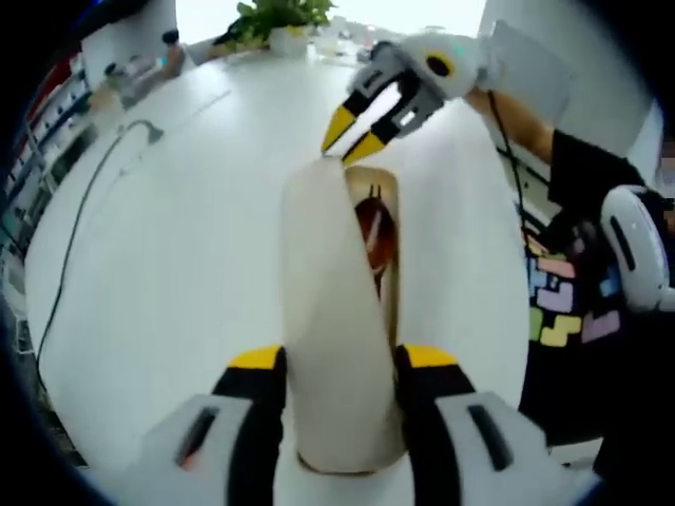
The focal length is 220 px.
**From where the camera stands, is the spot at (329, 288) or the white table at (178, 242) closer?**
spot at (329, 288)

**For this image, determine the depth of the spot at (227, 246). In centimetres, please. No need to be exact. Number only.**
17

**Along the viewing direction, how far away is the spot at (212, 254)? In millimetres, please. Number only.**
164

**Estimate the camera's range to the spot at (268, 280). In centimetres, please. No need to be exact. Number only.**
16

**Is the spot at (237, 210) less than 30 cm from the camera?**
yes

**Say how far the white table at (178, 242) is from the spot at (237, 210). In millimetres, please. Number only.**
68

